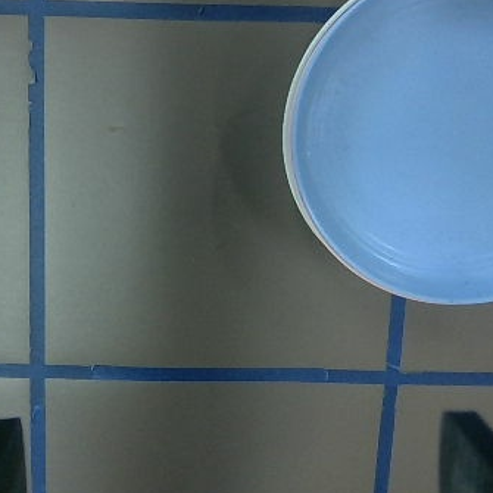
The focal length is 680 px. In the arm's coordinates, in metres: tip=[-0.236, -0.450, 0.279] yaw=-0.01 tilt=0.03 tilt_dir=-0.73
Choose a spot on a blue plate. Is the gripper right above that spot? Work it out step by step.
Blue plate: at (462, 133)
Going straight down, the gripper lands at: (188, 216)
Error right in the image ~ 0.174 m
Error up in the image ~ 0.052 m
Image right, in the arm's axes = (cos(yaw), sin(yaw)) = (cos(-0.01), sin(-0.01)) = (1.000, -0.010)
Image up, in the arm's axes = (-sin(yaw), cos(yaw)) = (0.010, 1.000)
Move = error right * image right + error up * image up = 0.174 * (1.000, -0.010) + 0.052 * (0.010, 1.000) = (0.175, 0.050) m
New position = tip + move = (-0.236, -0.450) + (0.175, 0.050) = (-0.061, -0.400) m
Distance to move = sqrt(0.175**2 + 0.050**2) = 0.182 m
Lined up (within 0.02 m)? 0.182 >= 0.02, so no
